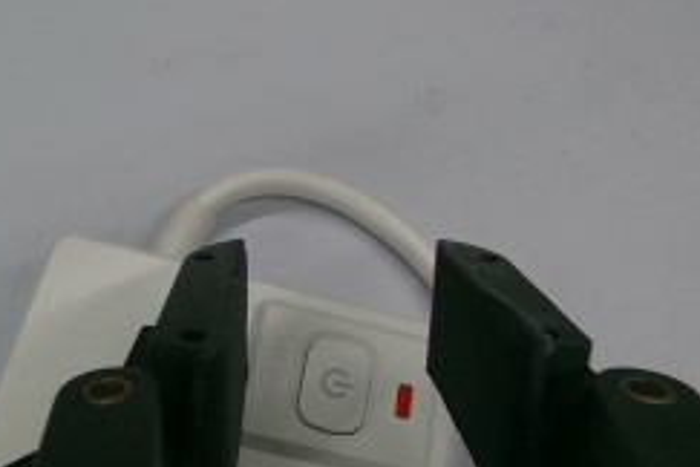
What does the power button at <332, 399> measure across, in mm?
I'd say 12 mm.
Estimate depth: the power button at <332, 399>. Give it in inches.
4.7 in from the camera.
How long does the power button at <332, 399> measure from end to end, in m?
around 0.017 m
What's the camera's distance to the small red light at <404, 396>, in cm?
The small red light at <404, 396> sits about 12.1 cm away.
